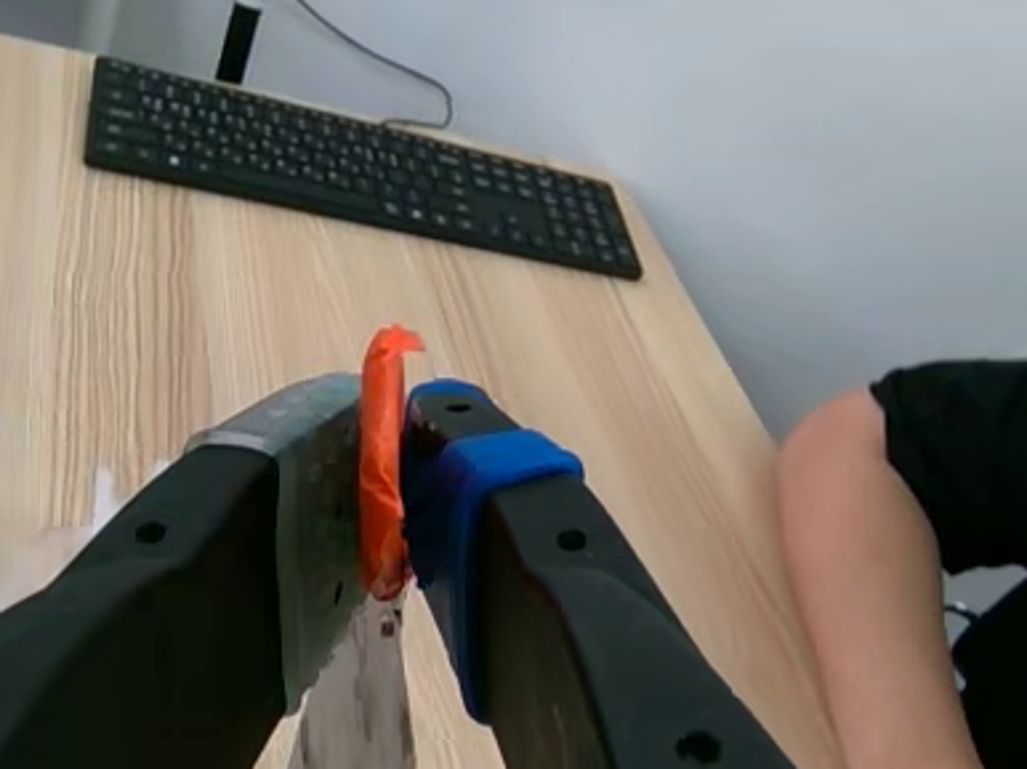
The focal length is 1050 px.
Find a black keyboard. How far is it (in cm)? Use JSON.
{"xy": [160, 126], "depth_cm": 69.7}
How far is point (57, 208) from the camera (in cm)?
61.8
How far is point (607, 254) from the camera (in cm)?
81.5
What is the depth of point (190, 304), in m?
0.604
